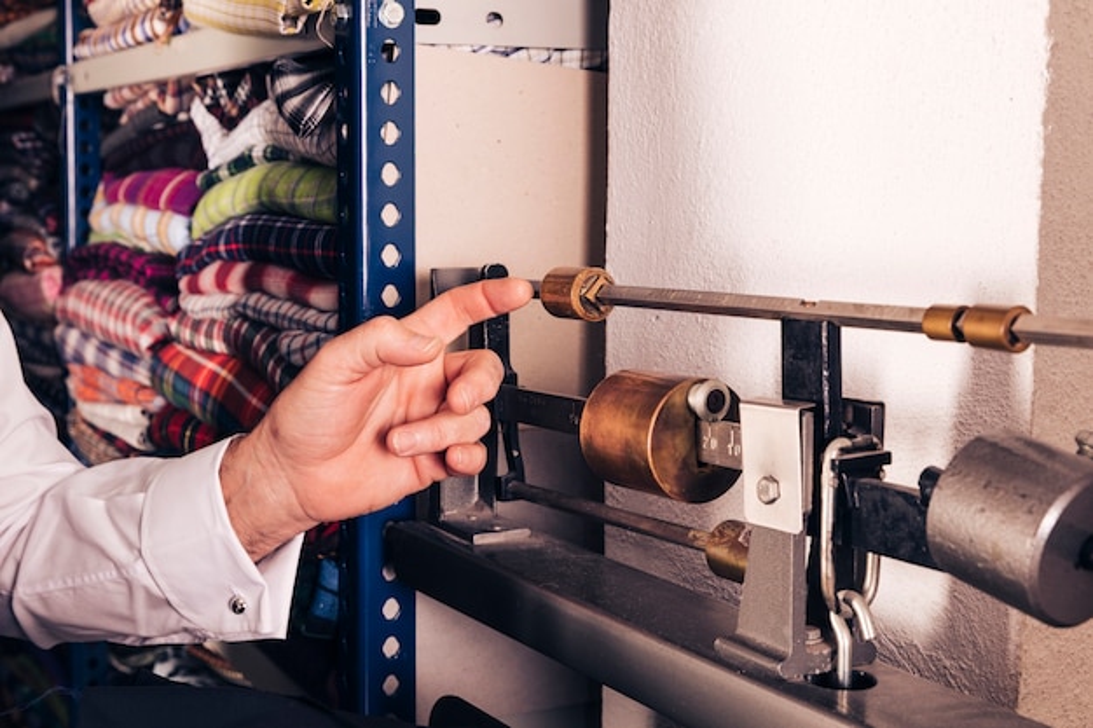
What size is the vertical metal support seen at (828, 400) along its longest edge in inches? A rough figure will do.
around 7in
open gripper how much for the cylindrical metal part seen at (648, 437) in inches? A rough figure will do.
around 3in
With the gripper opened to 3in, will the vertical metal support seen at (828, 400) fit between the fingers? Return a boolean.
true
